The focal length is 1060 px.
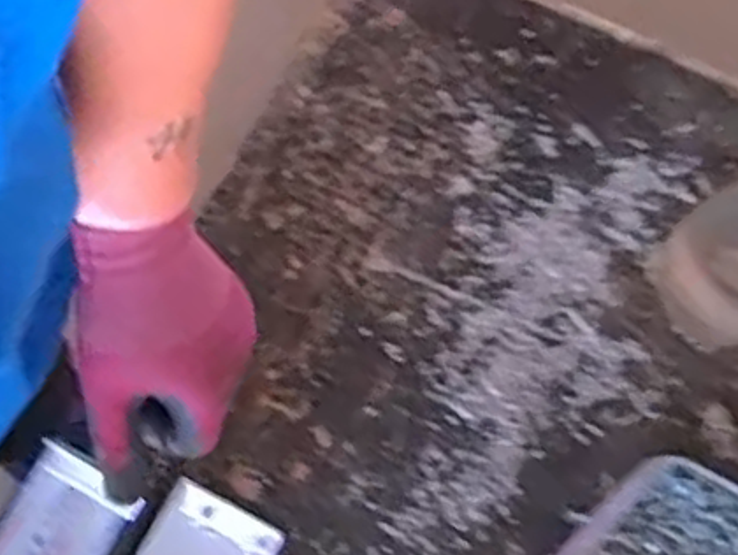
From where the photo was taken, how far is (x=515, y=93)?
79.2 centimetres

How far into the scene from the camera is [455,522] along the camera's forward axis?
2.283 feet

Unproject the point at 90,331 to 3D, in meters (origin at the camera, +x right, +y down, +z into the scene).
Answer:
(-0.152, 0.029, 0.566)

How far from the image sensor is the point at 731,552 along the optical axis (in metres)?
0.68

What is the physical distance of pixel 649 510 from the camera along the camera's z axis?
0.68 metres

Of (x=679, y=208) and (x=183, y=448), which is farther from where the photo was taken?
(x=679, y=208)

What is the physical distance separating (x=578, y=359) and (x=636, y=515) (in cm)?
11.3

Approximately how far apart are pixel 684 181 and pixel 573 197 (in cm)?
8.2

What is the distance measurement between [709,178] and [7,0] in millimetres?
593

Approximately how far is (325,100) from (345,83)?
0.02 m

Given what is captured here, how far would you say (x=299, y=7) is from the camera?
807 millimetres

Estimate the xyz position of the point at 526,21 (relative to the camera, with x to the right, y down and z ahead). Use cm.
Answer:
(11.5, -18.8, 81.0)

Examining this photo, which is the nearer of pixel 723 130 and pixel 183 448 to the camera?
pixel 183 448

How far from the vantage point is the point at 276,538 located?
25.33 inches

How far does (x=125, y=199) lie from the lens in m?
0.53

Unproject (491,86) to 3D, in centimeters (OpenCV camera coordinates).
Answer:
(8.7, -13.8, 79.1)

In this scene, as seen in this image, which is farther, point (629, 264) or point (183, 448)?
point (629, 264)

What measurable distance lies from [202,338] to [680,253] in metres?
0.34

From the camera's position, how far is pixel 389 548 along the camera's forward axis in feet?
2.25

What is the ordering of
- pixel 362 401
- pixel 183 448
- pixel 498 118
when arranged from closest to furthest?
1. pixel 183 448
2. pixel 362 401
3. pixel 498 118

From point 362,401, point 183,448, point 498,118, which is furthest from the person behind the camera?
point 498,118

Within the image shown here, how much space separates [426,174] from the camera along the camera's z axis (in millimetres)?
768

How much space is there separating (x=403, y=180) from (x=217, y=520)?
27.7 cm
